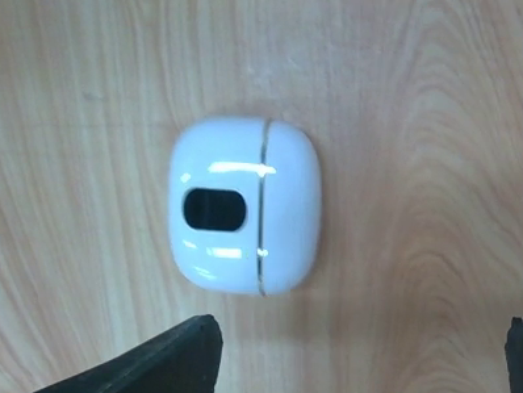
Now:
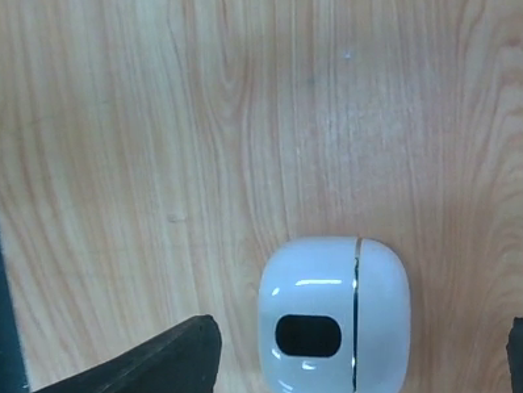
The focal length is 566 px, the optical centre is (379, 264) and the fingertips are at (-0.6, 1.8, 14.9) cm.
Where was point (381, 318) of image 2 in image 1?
[289, 199]
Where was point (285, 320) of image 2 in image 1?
[193, 193]
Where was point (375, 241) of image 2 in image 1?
[287, 124]
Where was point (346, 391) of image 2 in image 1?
[252, 270]
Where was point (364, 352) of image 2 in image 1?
[270, 232]
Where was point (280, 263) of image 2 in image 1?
[190, 142]
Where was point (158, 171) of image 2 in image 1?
[74, 46]
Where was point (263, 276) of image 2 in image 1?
[173, 155]
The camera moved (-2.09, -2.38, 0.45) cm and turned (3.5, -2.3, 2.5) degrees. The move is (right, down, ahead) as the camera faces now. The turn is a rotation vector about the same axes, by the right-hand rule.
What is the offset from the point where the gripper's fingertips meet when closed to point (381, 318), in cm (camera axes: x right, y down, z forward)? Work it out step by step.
In image 1: (289, 199)
Lens distortion: small
Corrected for the turn = (289, 199) rotated by (-3.5, 2.3, -2.5) degrees = (311, 238)
Disparity in y = 238 − 318 = -80 px
Pixels from centre = 238 − 264 = -26 px
Depth = (focal length × move down − pixels from centre × move ahead) / disparity = (566 × (-2.38) − (-26) × 0.45) / (-80) = (-1347.08 − (-11.7)) / (-80) = -1335.38 / (-80) = 16.7 cm
Right of the camera = (x − centre x) × depth / focal length = (381 − 379) × 16.7 / 566 = 0.1 cm
Down from the camera = (y − centre y) × depth / focal length = (318 − 264) × 16.7 / 566 = 1.6 cm
From the fingertips = (right, down, depth) − fingertips = (0.1, 1.6, 16.7) − (-0.6, 1.8, 14.9) = (0.7, -0.2, 1.8) cm
Between the fingers? maybe
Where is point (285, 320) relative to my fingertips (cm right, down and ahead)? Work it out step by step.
In image 1: (193, 193)
Lens distortion: small
Corrected for the turn = (193, 193) rotated by (-3.5, 2.3, -2.5) degrees = (217, 236)
Disparity in y = 236 − 320 = -84 px
Pixels from centre = 236 − 264 = -28 px
Depth = (focal length × move down − pixels from centre × move ahead) / disparity = (566 × (-2.38) − (-28) × 0.45) / (-84) = (-1347.08 − (-12.6)) / (-84) = -1334.48 / (-84) = 15.9 cm
Right of the camera = (x − centre x) × depth / focal length = (285 − 379) × 15.9 / 566 = -2.6 cm
Down from the camera = (y − centre y) × depth / focal length = (320 − 264) × 15.9 / 566 = 1.6 cm
From the fingertips = (right, down, depth) − fingertips = (-2.6, 1.6, 15.9) − (-0.6, 1.8, 14.9) = (-2.0, -0.2, 1.0) cm
Between the fingers? maybe
